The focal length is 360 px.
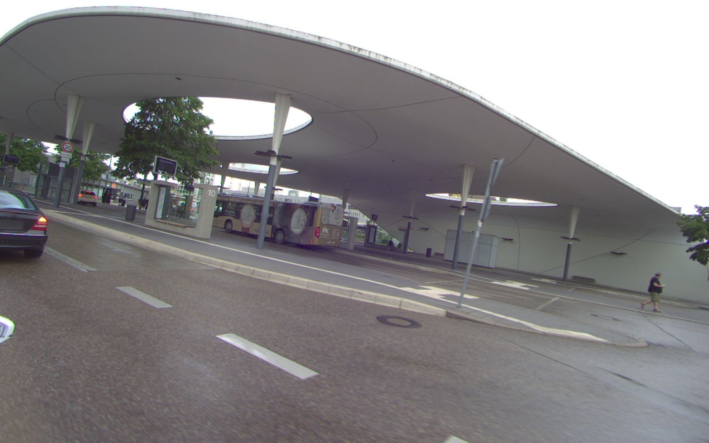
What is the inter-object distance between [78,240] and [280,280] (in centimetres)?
770

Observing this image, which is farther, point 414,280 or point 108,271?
point 414,280

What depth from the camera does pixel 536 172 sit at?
23181 mm

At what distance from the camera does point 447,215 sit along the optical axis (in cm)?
4897

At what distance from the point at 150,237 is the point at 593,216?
37289 millimetres

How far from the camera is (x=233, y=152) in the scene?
3397 centimetres

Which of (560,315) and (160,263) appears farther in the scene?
(560,315)

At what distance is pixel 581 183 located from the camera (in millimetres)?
24558

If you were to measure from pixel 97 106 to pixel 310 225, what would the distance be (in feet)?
58.0

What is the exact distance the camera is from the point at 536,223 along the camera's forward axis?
42610 millimetres

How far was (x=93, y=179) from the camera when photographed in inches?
2656

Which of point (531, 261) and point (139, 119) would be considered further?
point (531, 261)

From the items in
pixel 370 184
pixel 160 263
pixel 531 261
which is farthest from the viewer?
pixel 531 261

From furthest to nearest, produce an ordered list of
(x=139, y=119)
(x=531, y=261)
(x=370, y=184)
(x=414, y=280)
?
(x=531, y=261)
(x=370, y=184)
(x=139, y=119)
(x=414, y=280)

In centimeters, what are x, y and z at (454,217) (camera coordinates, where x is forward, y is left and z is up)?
(4848, -1312, 178)

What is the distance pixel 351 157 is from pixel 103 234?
16919 millimetres

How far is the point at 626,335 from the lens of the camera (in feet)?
29.4

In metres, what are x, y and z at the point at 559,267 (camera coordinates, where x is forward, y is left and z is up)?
(41.19, -23.04, -3.95)

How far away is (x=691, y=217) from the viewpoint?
28157mm

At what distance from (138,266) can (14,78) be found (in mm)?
23008

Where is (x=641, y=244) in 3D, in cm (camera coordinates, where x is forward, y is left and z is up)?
(3703, -2902, -125)

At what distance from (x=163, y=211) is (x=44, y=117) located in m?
22.3

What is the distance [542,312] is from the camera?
36.5 feet
